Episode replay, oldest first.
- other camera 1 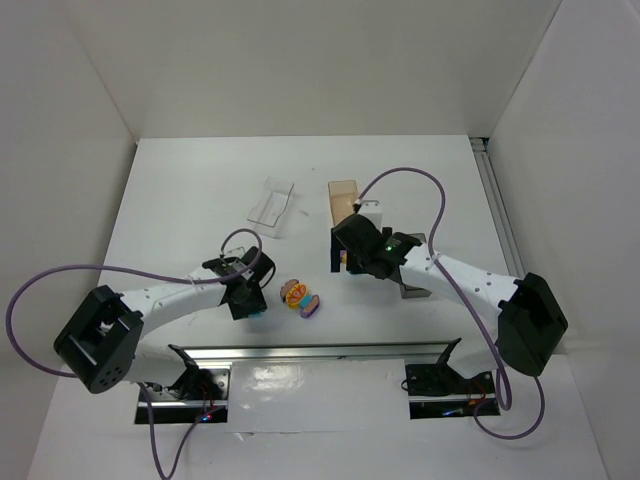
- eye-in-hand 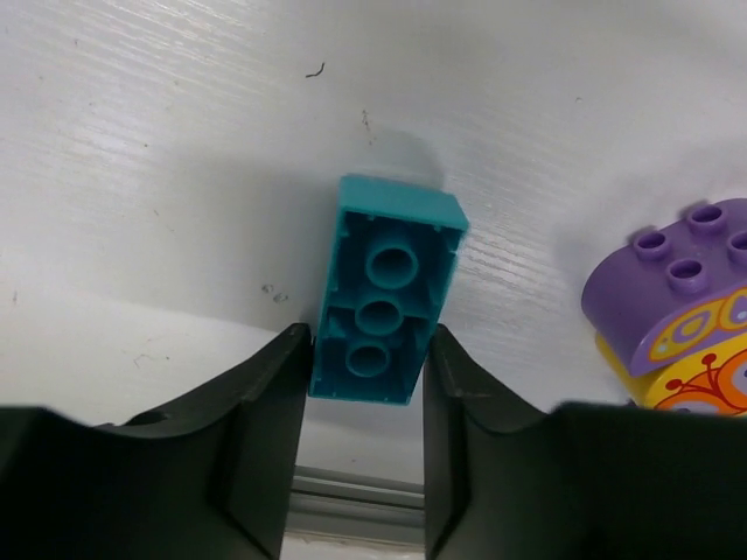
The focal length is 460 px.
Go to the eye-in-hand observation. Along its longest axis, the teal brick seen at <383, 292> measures 2.6 inches.
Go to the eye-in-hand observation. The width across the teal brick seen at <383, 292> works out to 1.2 inches.
